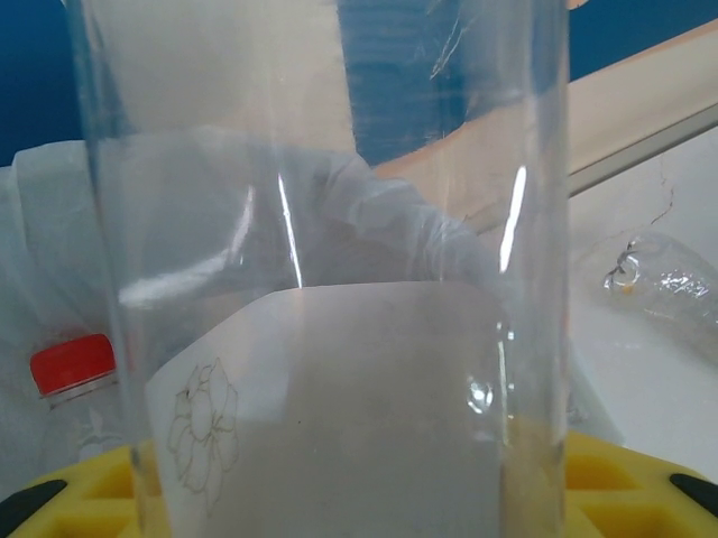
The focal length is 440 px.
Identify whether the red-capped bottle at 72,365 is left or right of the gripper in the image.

Left

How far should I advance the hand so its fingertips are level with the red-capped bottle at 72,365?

3.3 inches

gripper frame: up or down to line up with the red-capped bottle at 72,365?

Down

